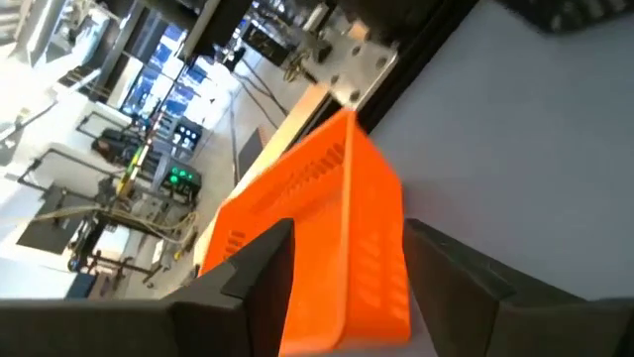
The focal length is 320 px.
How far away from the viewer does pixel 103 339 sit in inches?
1.43

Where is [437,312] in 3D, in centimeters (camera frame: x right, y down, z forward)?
(3.0, 3.3, 8.1)

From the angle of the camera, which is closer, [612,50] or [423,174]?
[612,50]

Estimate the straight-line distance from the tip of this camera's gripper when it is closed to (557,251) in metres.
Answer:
0.073

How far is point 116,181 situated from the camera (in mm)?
3622

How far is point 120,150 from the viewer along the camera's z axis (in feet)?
12.440

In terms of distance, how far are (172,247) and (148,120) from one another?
1.670 m

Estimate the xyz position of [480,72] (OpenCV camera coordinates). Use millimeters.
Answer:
(89, -60, 177)

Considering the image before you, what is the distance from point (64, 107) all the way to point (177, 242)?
2133mm

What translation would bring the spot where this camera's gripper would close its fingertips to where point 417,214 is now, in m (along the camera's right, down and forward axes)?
(0.040, -0.002, 0.056)

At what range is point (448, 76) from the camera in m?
0.196

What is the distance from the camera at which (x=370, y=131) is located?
236 millimetres

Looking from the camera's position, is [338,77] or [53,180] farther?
[53,180]

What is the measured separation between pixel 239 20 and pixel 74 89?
4213 mm

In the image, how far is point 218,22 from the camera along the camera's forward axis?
0.635 metres

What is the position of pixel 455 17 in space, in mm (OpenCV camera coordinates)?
(91, -110, 213)

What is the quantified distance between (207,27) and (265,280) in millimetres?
692

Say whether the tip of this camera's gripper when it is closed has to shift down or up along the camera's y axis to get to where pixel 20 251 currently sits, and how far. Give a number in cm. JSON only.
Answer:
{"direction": "down", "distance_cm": 69.1}

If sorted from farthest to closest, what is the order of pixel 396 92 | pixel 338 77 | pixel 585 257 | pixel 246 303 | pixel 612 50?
pixel 338 77 → pixel 396 92 → pixel 612 50 → pixel 585 257 → pixel 246 303

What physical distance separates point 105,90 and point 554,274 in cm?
474.2

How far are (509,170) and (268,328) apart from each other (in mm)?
120

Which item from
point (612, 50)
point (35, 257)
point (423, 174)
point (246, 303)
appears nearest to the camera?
point (246, 303)

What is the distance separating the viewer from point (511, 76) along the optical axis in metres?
0.159

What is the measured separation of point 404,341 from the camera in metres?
0.137

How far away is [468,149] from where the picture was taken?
6.30 inches

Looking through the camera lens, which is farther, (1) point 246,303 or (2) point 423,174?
(2) point 423,174

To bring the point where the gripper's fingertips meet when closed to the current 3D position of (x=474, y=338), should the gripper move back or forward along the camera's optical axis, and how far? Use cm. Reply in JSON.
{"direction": "back", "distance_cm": 4.4}
